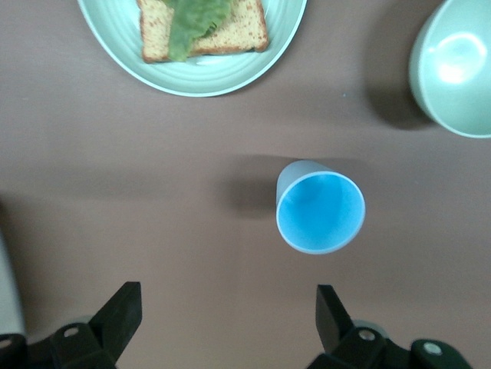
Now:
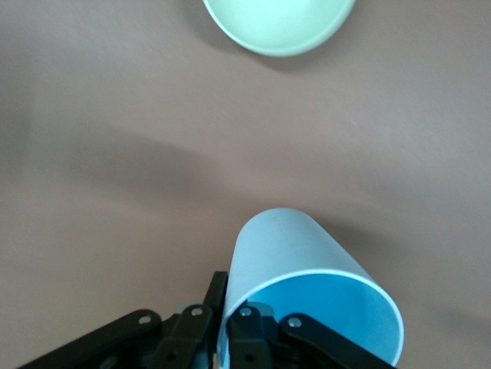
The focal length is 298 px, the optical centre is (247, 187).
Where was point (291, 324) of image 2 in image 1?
on the gripper
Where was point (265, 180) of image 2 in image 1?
[461, 230]
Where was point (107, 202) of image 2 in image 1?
[316, 284]
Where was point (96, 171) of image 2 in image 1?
[303, 261]
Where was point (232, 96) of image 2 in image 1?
[423, 166]
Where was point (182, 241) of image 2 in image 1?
[386, 299]
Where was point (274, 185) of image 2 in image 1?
[469, 232]
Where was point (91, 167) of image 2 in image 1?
[299, 259]
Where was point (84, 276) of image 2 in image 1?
[299, 348]
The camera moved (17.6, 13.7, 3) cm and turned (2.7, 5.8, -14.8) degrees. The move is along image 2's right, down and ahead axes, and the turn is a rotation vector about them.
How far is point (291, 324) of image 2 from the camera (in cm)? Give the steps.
In image 1: it moves with the camera, so can't triangulate
Depth ≈ 10.8 cm
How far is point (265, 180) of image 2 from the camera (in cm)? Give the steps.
In image 1: (461, 230)
Lens distortion: small
With the camera's turn undone = (461, 230) rotated by (-2.7, -5.8, 14.8) degrees = (402, 288)
Shift in x = 402 - 265 = 137 px
Pixels from centre = 402 - 247 = 155 px
Depth = (focal length · move right - pixels from centre · move ahead) / shift = (298 · 17.6 - 155 · 3) / 137 = (5244.8 - 465) / 137 = 4779.8 / 137 = 34.9 cm
